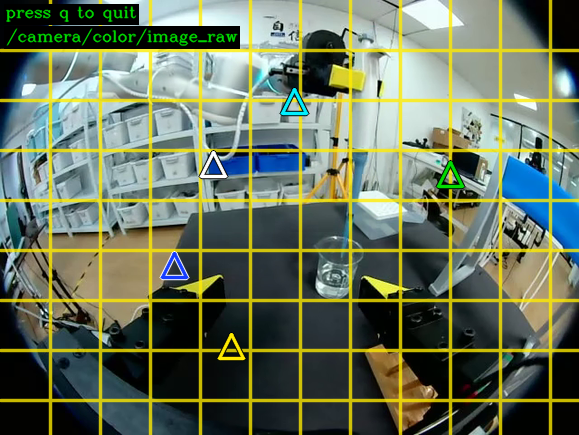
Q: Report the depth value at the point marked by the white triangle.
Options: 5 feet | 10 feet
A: 5 feet
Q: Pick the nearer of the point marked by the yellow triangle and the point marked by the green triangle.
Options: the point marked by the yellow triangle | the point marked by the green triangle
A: the point marked by the yellow triangle
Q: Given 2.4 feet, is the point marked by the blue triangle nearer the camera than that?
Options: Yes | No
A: Yes
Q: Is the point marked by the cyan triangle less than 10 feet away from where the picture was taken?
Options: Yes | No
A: Yes
